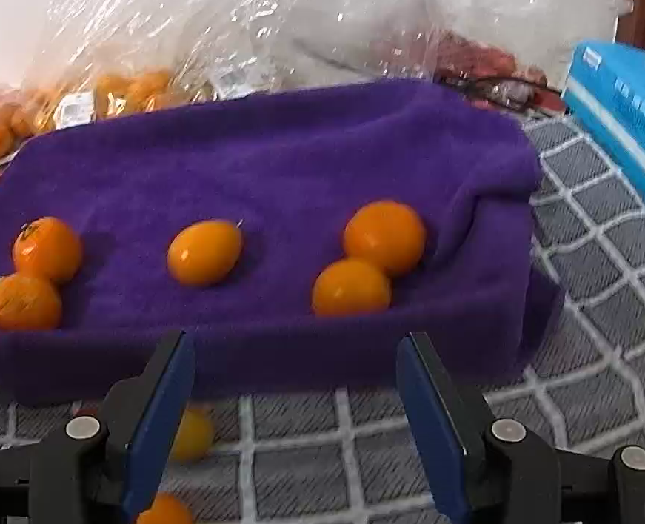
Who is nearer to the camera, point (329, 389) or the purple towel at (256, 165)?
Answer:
point (329, 389)
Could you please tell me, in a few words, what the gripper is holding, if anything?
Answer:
Nothing; its jaws are empty.
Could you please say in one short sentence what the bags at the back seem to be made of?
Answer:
They seem to be made of clear plastic.
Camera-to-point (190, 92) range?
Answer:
35.1 cm
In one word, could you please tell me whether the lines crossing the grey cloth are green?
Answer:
White.
